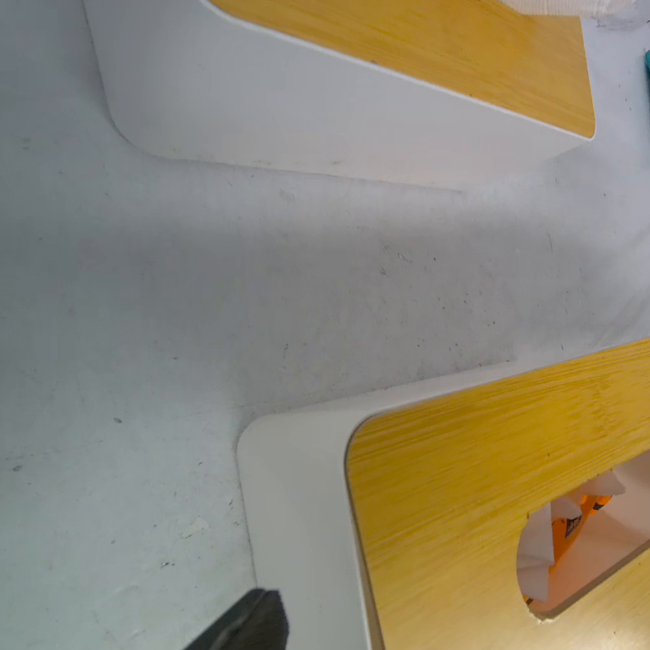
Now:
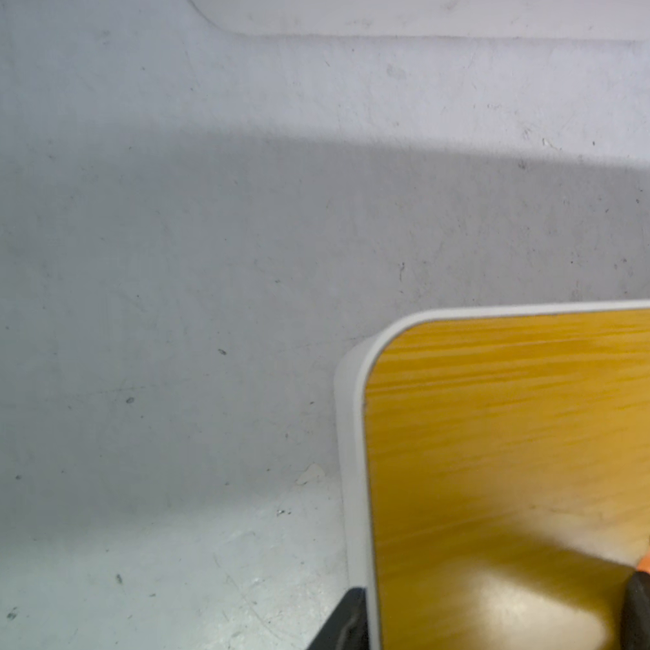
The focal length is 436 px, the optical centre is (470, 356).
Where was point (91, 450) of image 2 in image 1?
out of view
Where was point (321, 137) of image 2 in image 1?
[223, 242]
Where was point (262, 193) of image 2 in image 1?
[167, 284]
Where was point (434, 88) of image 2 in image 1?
[317, 211]
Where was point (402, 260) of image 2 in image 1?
[286, 341]
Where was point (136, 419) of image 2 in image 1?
[22, 486]
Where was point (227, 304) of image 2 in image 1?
[126, 377]
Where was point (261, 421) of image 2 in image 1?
[152, 481]
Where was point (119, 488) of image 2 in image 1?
out of view
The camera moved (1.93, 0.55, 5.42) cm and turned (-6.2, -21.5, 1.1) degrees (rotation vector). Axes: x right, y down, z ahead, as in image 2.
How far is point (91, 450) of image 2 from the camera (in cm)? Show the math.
In image 1: out of view, so can't triangulate
Depth ≈ 12.6 cm
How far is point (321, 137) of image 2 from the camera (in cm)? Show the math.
In image 1: (223, 242)
Lens distortion: small, but non-square pixels can throw off triangulation
Depth ≈ 15.0 cm
